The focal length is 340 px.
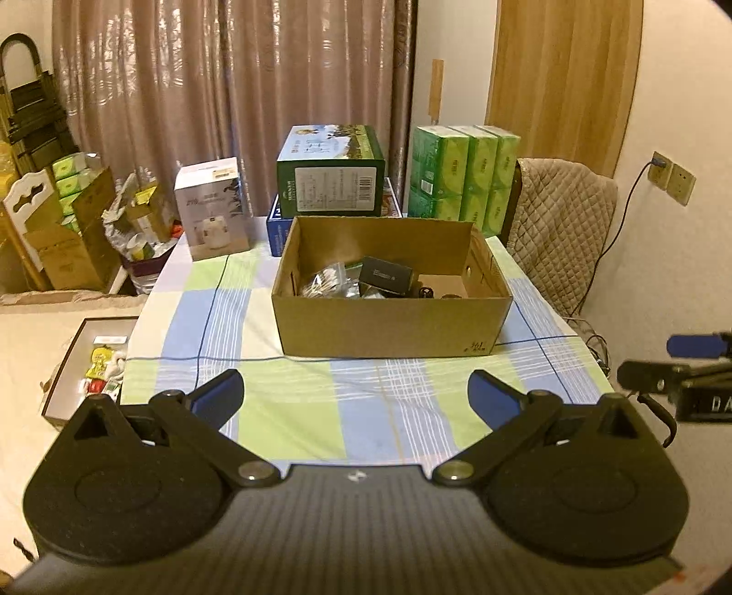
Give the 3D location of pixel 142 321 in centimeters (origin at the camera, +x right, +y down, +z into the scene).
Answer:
(-40.5, 6.1, 55.3)

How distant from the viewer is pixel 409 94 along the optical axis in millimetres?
1361

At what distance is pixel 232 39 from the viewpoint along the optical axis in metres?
1.11

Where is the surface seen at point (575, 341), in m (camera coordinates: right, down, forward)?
(0.418, 0.098, 0.549)

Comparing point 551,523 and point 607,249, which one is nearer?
point 551,523

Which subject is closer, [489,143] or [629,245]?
[489,143]

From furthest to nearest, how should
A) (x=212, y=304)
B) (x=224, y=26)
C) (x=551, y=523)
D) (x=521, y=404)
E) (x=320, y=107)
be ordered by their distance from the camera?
1. (x=320, y=107)
2. (x=224, y=26)
3. (x=212, y=304)
4. (x=521, y=404)
5. (x=551, y=523)

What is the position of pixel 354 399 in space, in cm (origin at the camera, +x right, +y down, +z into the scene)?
(-0.3, 15.6, 46.6)

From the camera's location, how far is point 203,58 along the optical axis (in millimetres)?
1169

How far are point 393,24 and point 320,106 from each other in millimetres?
527

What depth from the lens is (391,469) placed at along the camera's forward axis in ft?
0.20

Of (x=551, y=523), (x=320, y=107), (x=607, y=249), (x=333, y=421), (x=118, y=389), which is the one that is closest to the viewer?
(x=551, y=523)

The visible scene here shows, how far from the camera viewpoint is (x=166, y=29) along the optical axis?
1.03 metres

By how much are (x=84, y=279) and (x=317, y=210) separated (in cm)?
102.2

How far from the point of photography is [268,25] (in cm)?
112.7

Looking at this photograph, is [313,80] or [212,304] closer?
[212,304]

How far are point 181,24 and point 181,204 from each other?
1.20 m

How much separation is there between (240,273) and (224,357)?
0.710 ft

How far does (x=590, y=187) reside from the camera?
2.599 ft

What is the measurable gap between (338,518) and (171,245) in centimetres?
130.8

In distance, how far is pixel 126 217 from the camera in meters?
1.05

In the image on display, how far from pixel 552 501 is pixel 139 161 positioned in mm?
1945

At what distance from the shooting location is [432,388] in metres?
0.48
